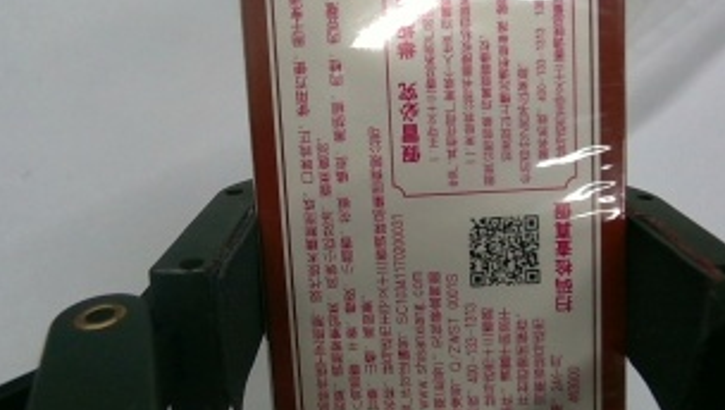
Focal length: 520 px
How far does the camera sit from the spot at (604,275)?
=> 7.4cm
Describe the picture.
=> A dark gripper holds a shiny packet with a reddish-brown border, red Chinese text and a QR code against a pale grey background.
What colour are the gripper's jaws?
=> The gripper's jaws are a dark greenish black.
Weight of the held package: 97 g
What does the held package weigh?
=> The held package weighs 97 g.
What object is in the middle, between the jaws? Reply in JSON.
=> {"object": "packet"}
